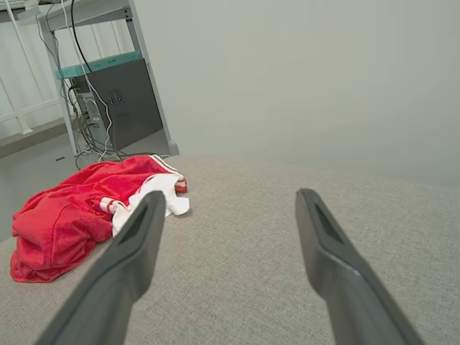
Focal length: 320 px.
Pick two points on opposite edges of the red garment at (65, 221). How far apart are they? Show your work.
Real span ≈ 21.6 cm
Endpoints: (10, 271), (139, 156)
Span in pixels = √((139 − 10)² + (271 − 156)²) = 173 px
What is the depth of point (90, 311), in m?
0.065
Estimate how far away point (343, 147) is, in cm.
73.3
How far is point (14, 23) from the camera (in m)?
2.005
